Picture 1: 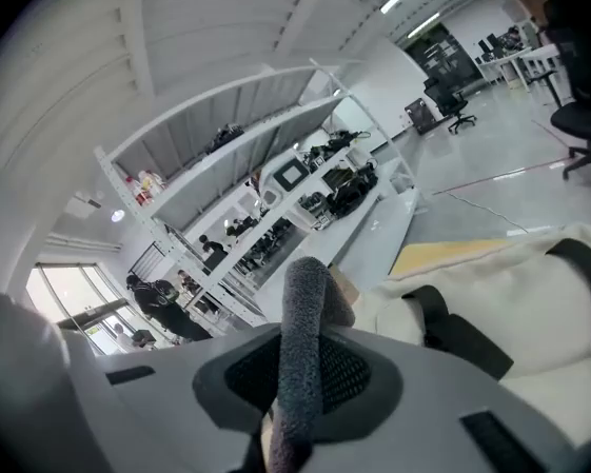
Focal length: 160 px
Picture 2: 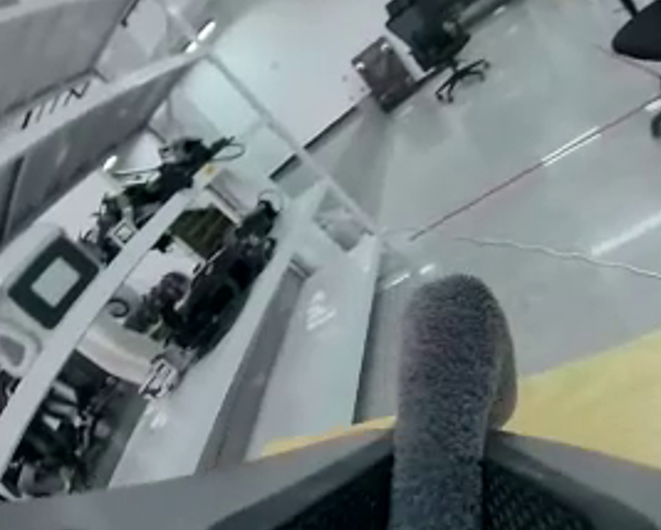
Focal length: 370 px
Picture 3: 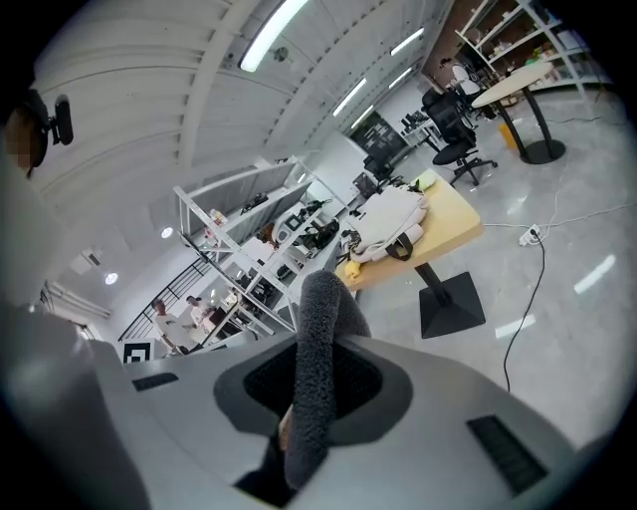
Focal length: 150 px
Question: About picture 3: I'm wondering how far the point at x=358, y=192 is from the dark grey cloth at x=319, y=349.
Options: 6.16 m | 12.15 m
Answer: 6.16 m

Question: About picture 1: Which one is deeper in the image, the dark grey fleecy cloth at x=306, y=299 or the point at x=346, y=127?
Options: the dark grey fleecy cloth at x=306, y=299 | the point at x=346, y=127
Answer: the point at x=346, y=127

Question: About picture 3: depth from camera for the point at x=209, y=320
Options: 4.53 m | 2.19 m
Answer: 2.19 m

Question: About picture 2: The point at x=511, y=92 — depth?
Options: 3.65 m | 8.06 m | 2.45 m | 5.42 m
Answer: 2.45 m

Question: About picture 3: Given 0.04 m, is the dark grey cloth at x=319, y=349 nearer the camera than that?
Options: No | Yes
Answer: No

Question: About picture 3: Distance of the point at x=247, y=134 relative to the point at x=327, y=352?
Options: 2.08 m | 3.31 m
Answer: 3.31 m

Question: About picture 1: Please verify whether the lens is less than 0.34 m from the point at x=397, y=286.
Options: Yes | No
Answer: Yes

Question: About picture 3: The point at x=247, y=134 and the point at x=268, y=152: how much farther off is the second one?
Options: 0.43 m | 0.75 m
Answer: 0.75 m

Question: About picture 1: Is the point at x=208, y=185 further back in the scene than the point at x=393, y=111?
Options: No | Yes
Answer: No

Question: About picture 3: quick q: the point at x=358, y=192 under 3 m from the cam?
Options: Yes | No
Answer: No

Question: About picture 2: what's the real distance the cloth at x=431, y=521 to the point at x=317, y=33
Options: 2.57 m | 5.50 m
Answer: 5.50 m

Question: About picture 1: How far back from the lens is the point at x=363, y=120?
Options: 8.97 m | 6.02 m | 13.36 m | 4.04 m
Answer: 4.04 m

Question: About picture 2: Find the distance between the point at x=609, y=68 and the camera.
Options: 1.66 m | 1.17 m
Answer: 1.66 m

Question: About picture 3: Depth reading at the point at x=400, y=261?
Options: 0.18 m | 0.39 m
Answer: 0.39 m

